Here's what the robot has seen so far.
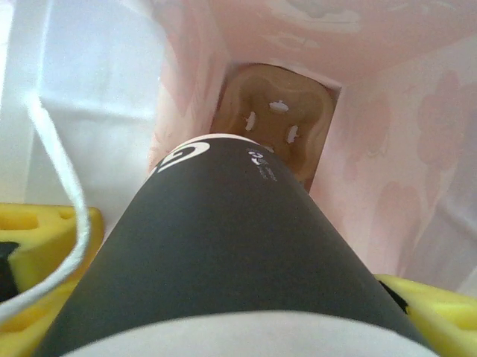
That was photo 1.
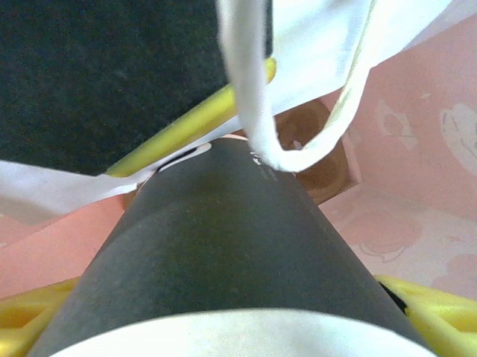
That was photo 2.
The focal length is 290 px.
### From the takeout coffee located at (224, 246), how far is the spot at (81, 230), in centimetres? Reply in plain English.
My estimate is 29.3cm.

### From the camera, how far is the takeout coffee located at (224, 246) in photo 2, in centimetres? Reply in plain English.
Around 5.2cm.

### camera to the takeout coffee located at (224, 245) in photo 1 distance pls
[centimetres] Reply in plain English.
5.4cm from the camera.

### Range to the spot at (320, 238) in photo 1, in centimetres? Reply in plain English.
About 6.3cm from the camera.

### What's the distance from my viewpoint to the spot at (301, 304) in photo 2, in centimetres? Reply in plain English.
4.2cm.

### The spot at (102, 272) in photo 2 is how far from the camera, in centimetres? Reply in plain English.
5.7cm, roughly.

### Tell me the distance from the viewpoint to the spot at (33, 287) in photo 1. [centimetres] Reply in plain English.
About 6.9cm.

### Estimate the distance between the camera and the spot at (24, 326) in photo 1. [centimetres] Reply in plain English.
Maybe 6.3cm.

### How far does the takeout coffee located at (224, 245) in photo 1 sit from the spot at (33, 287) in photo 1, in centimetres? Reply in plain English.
They're about 5.0cm apart.

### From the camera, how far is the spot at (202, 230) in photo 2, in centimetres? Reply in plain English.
Estimated at 5.6cm.

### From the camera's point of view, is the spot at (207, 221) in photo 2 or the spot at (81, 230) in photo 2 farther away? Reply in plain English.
The spot at (81, 230) in photo 2 is further.

